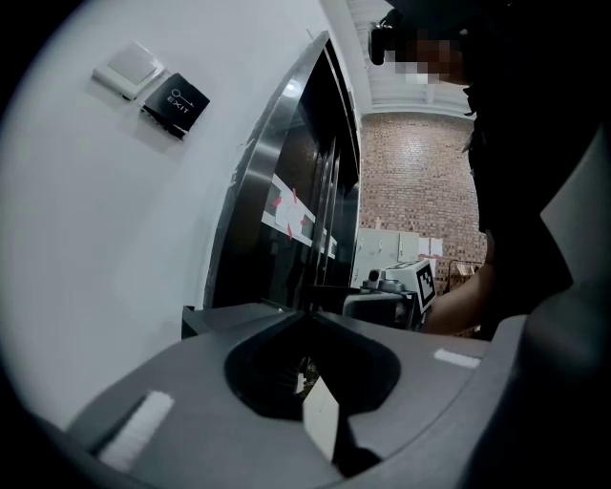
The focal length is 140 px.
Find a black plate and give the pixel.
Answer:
(176, 100)

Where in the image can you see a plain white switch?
[127, 68]

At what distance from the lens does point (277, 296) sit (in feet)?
1.14
